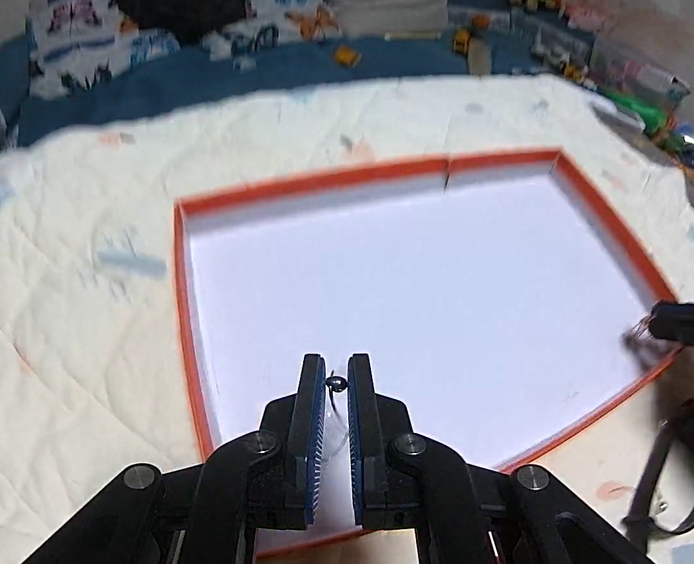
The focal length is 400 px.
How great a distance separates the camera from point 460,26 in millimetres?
1600

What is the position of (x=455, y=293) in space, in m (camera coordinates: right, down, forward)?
(0.061, 0.007, 0.215)

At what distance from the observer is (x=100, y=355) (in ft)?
0.56

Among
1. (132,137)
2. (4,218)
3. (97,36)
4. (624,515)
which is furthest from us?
(97,36)

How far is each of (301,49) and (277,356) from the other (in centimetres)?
132.7

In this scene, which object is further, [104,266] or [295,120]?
[295,120]

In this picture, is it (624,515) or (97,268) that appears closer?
(624,515)

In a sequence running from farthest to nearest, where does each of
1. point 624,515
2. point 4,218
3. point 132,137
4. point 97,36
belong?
point 97,36 > point 132,137 > point 4,218 > point 624,515

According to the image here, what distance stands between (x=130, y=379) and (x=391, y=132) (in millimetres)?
260

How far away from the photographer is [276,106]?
31.2cm

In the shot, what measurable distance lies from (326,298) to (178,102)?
0.98 metres

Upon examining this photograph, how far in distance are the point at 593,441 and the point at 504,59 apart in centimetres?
159.3

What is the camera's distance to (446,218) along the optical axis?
24.8 centimetres

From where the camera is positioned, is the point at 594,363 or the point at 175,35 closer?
the point at 594,363

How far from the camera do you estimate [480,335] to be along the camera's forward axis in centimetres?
20.1

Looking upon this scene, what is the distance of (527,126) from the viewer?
1.155ft

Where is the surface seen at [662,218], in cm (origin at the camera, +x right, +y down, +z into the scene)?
(31.1, -5.7, 29.5)

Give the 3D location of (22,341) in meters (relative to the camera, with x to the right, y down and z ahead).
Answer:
(-0.179, 0.036, 0.164)

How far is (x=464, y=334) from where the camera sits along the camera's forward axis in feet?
0.66

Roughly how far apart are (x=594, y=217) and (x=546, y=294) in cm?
9.0

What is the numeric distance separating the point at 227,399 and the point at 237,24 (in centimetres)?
139.5

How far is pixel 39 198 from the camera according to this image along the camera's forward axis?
0.21m

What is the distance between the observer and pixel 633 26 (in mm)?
1205
